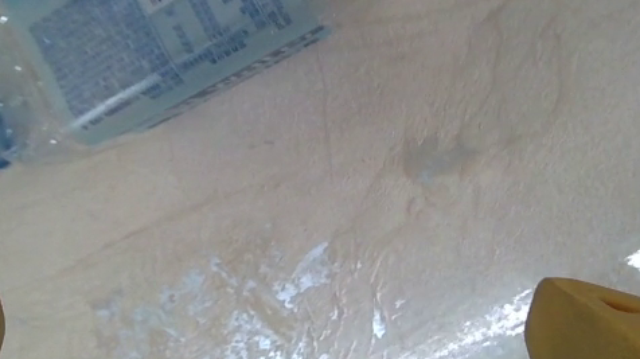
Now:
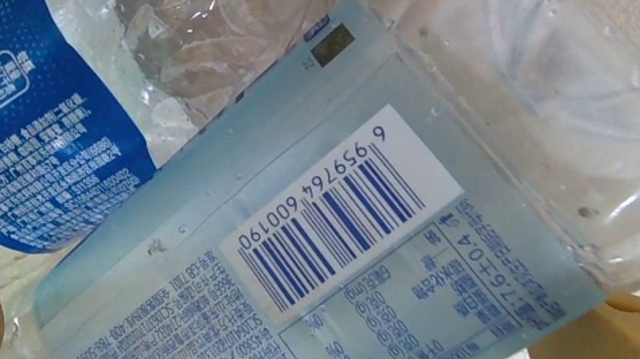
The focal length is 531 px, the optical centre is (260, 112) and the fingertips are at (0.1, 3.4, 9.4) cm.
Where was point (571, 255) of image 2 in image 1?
out of view
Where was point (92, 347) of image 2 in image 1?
[39, 22]
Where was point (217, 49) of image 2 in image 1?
out of view
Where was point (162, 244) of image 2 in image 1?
out of view
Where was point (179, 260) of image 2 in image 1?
out of view
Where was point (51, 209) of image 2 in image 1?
out of view
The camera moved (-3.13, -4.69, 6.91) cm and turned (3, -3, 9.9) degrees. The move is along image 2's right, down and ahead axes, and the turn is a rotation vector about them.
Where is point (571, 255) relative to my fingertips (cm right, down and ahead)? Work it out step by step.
Same point in image 1: out of view, so can't triangulate
Depth ≈ 6.7 cm
Right of the camera = (x − centre x) × depth / focal length = (571 − 260) × 6.7 / 531 = 3.9 cm
Down from the camera = (y − centre y) × depth / focal length = (255 − 112) × 6.7 / 531 = 1.8 cm
From the fingertips = (right, down, depth) − fingertips = (3.9, 1.8, 6.7) − (0.1, 3.4, 9.4) = (3.8, -1.6, -2.7) cm
Between the fingers? no
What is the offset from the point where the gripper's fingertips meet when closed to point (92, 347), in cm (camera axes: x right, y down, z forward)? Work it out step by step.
Same point in image 1: (39, 22)
Lens distortion: small
Without the rotation = (39, 22) rotated by (-3, 3, -9.9) degrees = (63, 88)
Parallax in y = 88 − 347 = -259 px
Pixels from centre = 88 − 112 = -24 px
Depth = (focal length × move down − pixels from centre × move ahead) / parallax = (531 × (-4.69) − (-24) × 6.91) / (-259) = (-2490.39 − (-165.84)) / (-259) = -2324.55 / (-259) = 9.0 cm
Right of the camera = (x − centre x) × depth / focal length = (92 − 260) × 9.0 / 531 = -2.8 cm
Down from the camera = (y − centre y) × depth / focal length = (347 − 112) × 9.0 / 531 = 4.0 cm
From the fingertips = (right, down, depth) − fingertips = (-2.8, 4.0, 9.0) − (0.1, 3.4, 9.4) = (-2.9, 0.6, -0.4) cm
Between the fingers? maybe
